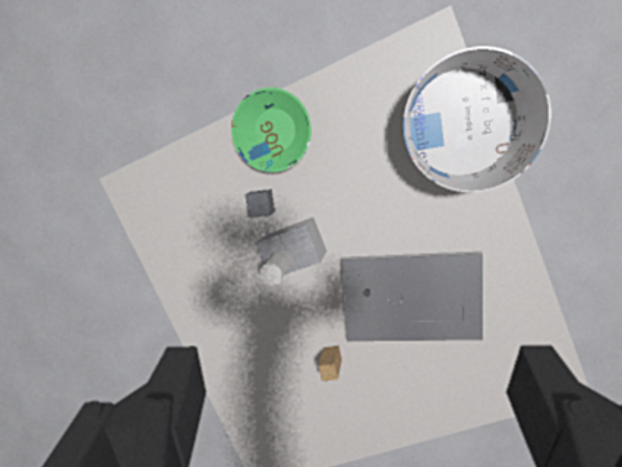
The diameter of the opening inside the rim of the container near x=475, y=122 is 0.122 metres.
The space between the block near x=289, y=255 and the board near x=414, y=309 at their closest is 0.019 metres.
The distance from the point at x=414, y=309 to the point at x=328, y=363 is 0.116 metres.
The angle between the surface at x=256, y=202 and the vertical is 90 degrees.
